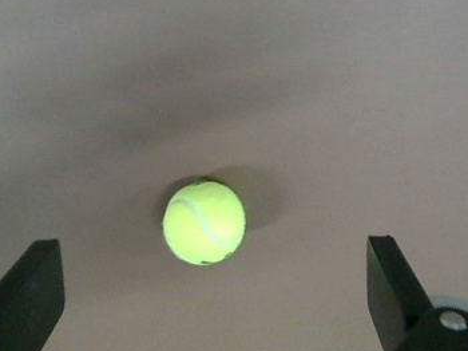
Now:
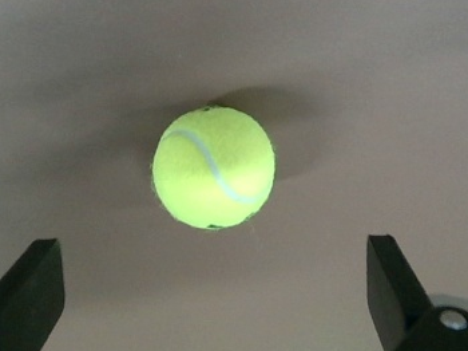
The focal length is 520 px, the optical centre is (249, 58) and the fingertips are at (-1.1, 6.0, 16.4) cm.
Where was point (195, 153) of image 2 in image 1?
[190, 214]
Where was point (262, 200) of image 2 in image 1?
[237, 243]
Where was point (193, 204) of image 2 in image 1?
[190, 248]
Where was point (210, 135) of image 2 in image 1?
[199, 202]
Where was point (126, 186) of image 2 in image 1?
[145, 238]
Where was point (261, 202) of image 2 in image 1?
[236, 245]
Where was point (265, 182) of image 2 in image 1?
[238, 231]
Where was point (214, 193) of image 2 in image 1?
[203, 240]
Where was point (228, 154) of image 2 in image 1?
[211, 214]
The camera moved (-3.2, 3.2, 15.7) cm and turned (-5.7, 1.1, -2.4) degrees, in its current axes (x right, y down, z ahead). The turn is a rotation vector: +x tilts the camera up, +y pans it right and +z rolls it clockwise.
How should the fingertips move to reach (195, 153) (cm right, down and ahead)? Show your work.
Same point in image 1: (190, 214)
Lens distortion: small
With the camera's turn undone = (190, 214) rotated by (5.7, -1.1, 2.4) degrees = (176, 157)
Parallax in x = 176 − 195 = -19 px
Pixels from centre = 176 − 249 = -73 px
Depth = (focal length × move right − pixels from centre × move ahead) ÷ parallax = (520 × (-3.2) − (-73) × 15.7) ÷ (-19) = (-1664 − (-1146.1)) ÷ (-19) = -517.9 ÷ (-19) = 27.3 cm
Right of the camera = (x − centre x) × depth ÷ focal length = (195 − 249) × 27.3 ÷ 520 = -2.8 cm
Down from the camera = (y − centre y) × depth ÷ focal length = (153 − 58) × 27.3 ÷ 520 = 5.0 cm
Offset = (right, down, depth) − fingertips = (-2.8, 5.0, 27.3) − (-1.1, 6.0, 16.4) = (-1.7, -1.0, 10.9) cm
Between the fingers? no
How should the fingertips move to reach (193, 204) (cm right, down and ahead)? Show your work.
Same point in image 1: (190, 248)
Lens distortion: small
With the camera's turn undone = (190, 248) rotated by (5.7, -1.1, 2.4) degrees = (175, 189)
Parallax in x = 175 − 193 = -18 px
Pixels from centre = 175 − 249 = -74 px
Depth = (focal length × move right − pixels from centre × move ahead) ÷ parallax = (520 × (-3.2) − (-74) × 15.7) ÷ (-18) = (-1664 − (-1161.8)) ÷ (-18) = -502.2 ÷ (-18) = 27.9 cm
Right of the camera = (x − centre x) × depth ÷ focal length = (193 − 249) × 27.9 ÷ 520 = -3.0 cm
Down from the camera = (y − centre y) × depth ÷ focal length = (204 − 58) × 27.9 ÷ 520 = 7.8 cm
Offset = (right, down, depth) − fingertips = (-3.0, 7.8, 27.9) − (-1.1, 6.0, 16.4) = (-1.9, 1.8, 11.5) cm
Between the fingers? no
